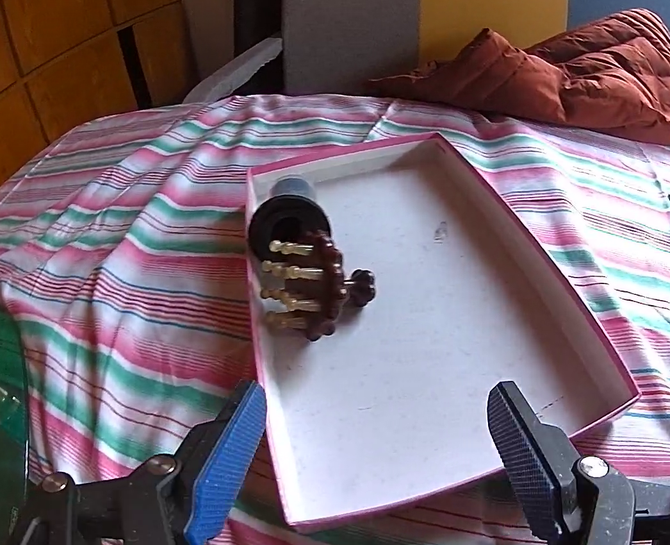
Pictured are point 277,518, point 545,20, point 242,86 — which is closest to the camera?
point 277,518

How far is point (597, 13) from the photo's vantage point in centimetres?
66.6

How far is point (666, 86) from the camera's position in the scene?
0.400 metres

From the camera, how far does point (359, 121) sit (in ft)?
1.503

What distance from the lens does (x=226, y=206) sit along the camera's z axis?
1.210 feet

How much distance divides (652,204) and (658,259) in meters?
0.100

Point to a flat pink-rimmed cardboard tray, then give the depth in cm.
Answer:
(442,324), 24.0 cm

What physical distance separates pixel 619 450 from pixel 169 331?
12.02 inches

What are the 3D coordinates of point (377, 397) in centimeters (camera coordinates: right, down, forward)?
(2.3, 7.0, 21.2)

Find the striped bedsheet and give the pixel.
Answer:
(123, 243)

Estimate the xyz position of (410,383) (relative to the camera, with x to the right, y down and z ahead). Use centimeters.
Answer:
(4.2, 6.3, 21.5)

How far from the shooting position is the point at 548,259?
229 millimetres

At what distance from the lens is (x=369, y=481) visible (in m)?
0.179

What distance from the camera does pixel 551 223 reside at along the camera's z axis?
0.292 m

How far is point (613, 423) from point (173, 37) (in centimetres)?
154.7

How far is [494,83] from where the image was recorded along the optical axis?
1.351 feet

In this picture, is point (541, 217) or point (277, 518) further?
point (541, 217)

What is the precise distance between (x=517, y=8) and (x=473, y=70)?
59.4 centimetres

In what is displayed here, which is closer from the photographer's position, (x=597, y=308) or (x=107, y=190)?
(x=597, y=308)
